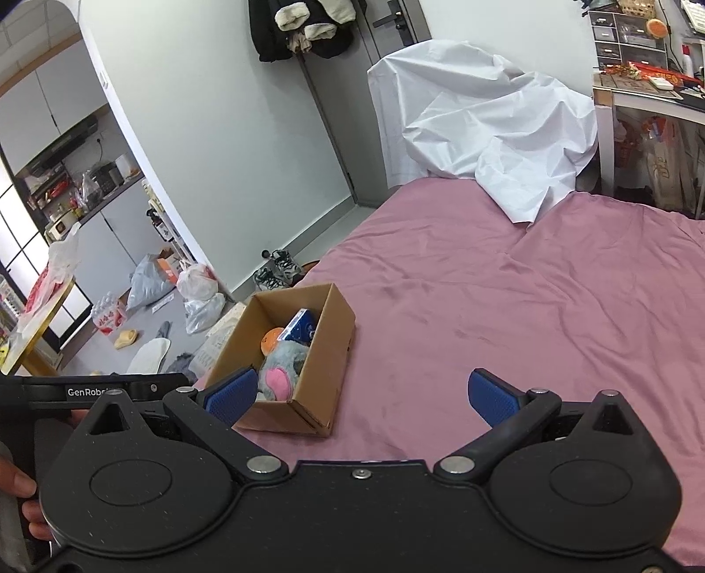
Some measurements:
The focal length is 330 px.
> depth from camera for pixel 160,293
187.1 cm
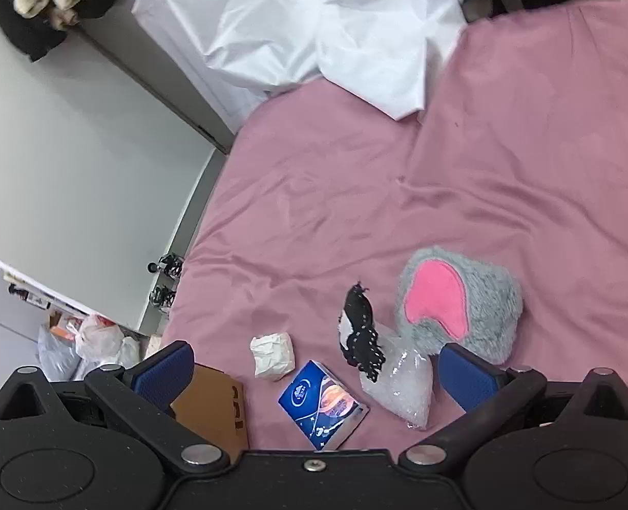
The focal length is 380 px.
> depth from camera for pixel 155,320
142.9 cm
